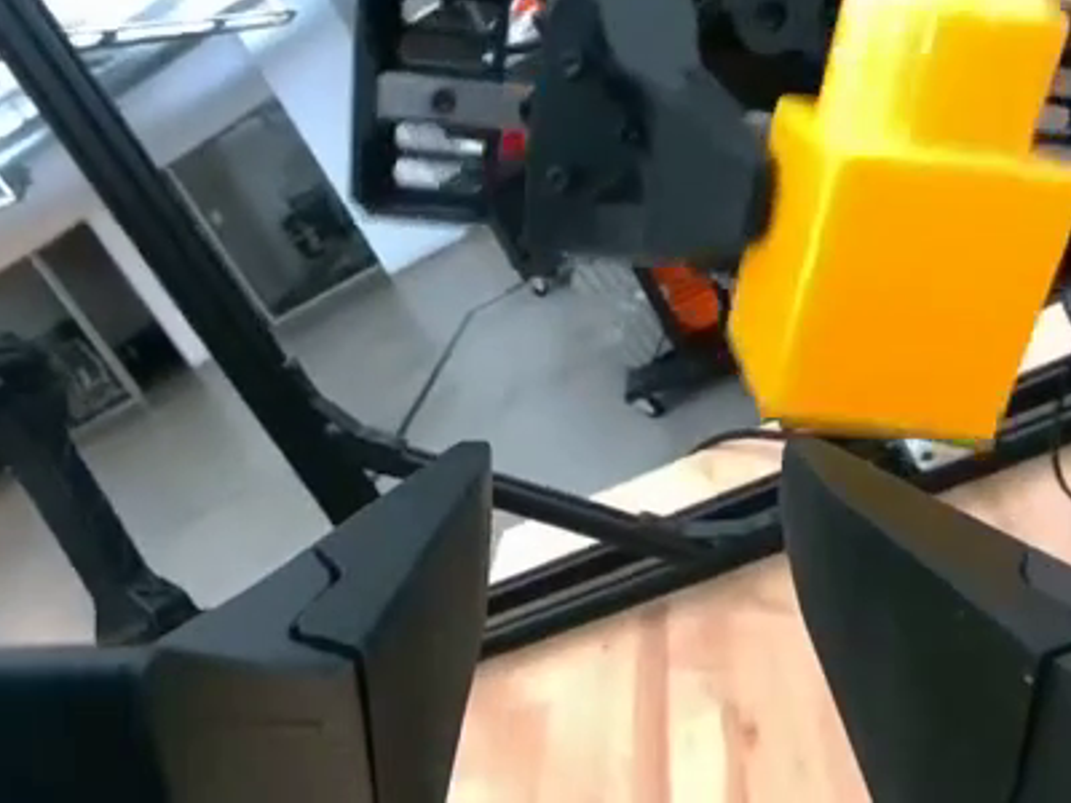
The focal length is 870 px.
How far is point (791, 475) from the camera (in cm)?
10.2
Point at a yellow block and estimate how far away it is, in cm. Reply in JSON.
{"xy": [895, 282], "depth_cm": 10.8}
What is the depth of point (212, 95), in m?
5.04
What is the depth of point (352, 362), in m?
5.13
